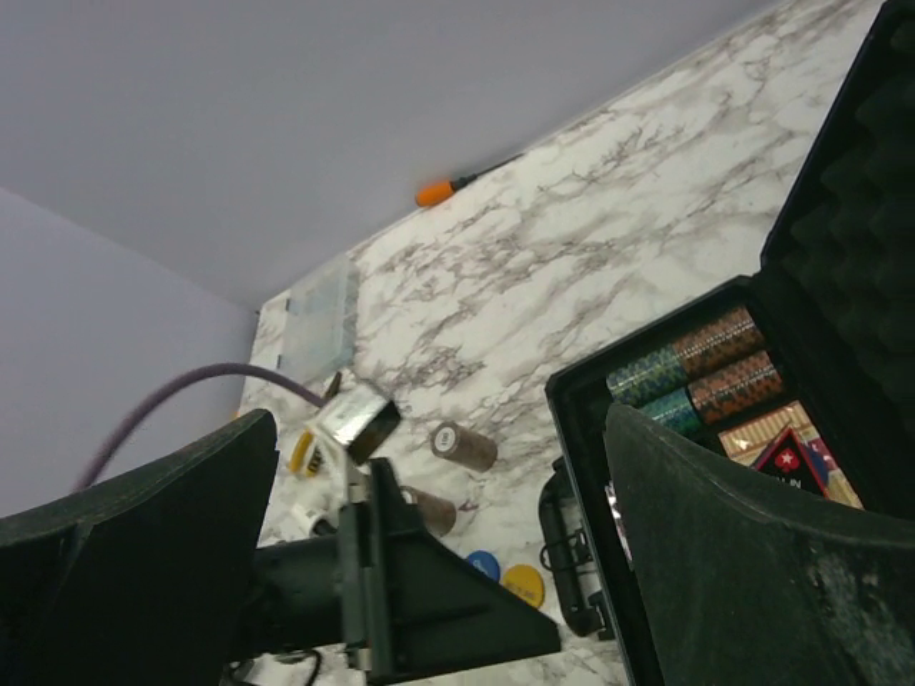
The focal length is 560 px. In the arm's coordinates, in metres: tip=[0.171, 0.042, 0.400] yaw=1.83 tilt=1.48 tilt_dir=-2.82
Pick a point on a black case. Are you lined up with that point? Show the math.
Black case: at (831, 296)
Where the gripper would land if it went straight down: (780, 603)
Gap right in the picture: about 0.107 m
Gap up in the picture: about 0.186 m
Picture right, in the arm's axes = (cos(yaw), sin(yaw)) = (cos(1.83), sin(1.83)) = (-0.256, 0.967)
Picture up, in the arm's axes = (-sin(yaw), cos(yaw)) = (-0.967, -0.256)
Move = gap right * picture right + gap up * picture up = 0.107 * (-0.256, 0.967) + 0.186 * (-0.967, -0.256) = (-0.207, 0.056) m
New position = tip + move = (0.171, 0.042) + (-0.207, 0.056) = (-0.036, 0.098) m
Length of the move = sqrt((-0.207)^2 + 0.056^2) = 0.214 m
Lined up (within 0.02 m)? 0.214 >= 0.02, so no
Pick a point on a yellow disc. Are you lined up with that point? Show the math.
Yellow disc: at (522, 579)
Where the gripper would land if it went straight down: (780, 603)
Gap right in the picture: about -0.217 m
Gap up in the picture: about 0.045 m
Picture right, in the arm's axes = (cos(yaw), sin(yaw)) = (cos(1.83), sin(1.83)) = (-0.256, 0.967)
Picture up, in the arm's axes = (-sin(yaw), cos(yaw)) = (-0.967, -0.256)
Move = gap right * picture right + gap up * picture up = -0.217 * (-0.256, 0.967) + 0.045 * (-0.967, -0.256) = (0.012, -0.221) m
New position = tip + move = (0.171, 0.042) + (0.012, -0.221) = (0.183, -0.179) m
Length of the move = sqrt(0.012^2 + (-0.221)^2) = 0.221 m
Lined up (within 0.02 m)? 0.221 >= 0.02, so no
